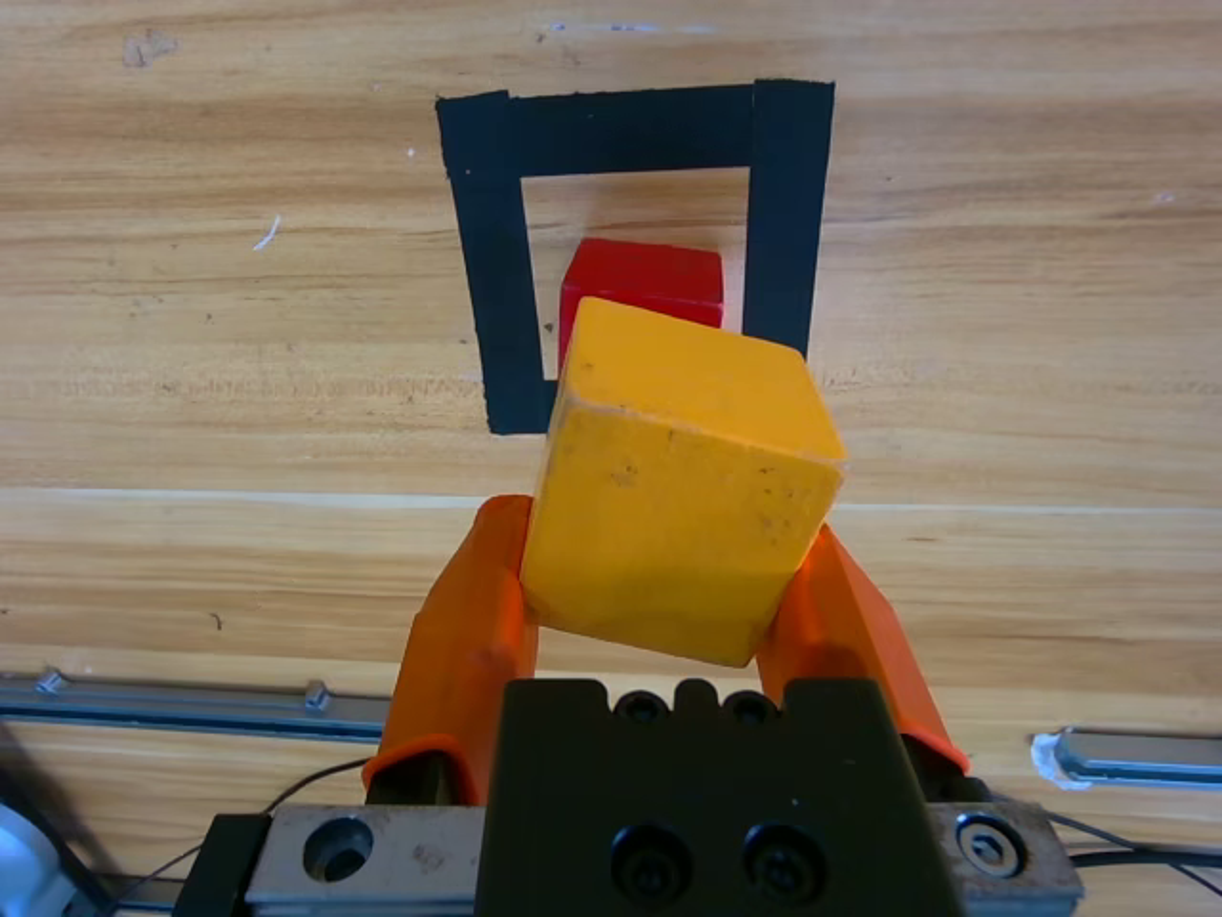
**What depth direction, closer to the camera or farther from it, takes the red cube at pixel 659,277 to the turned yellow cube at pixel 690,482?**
closer

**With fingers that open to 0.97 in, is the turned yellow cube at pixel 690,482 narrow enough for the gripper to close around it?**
no

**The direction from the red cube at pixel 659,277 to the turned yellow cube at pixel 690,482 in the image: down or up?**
down

